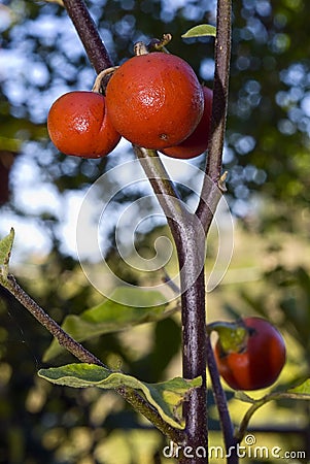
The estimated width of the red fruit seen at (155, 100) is 1.7 in.
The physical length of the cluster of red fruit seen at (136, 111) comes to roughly 3.0 in.
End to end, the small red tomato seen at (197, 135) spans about 1.4 in.
